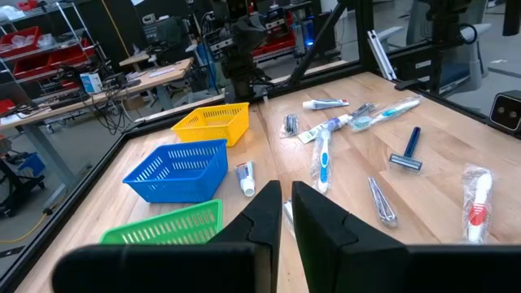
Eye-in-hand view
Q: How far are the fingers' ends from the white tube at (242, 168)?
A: Roughly 344 millimeters.
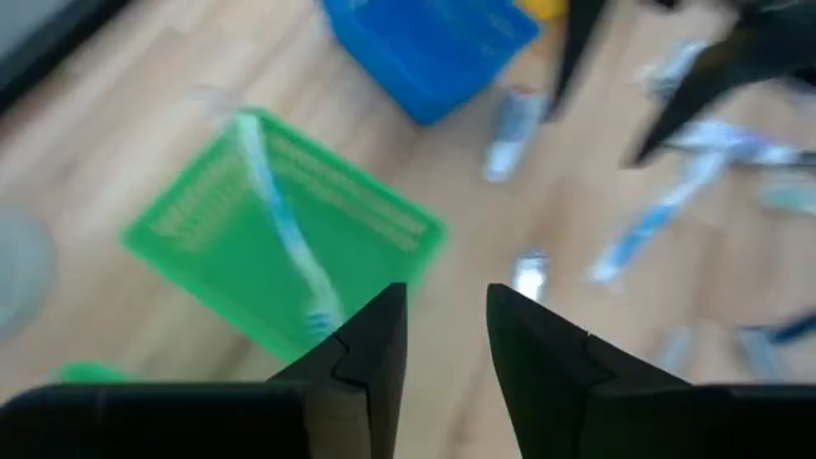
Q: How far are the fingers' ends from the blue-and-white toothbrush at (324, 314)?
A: Roughly 159 millimeters.
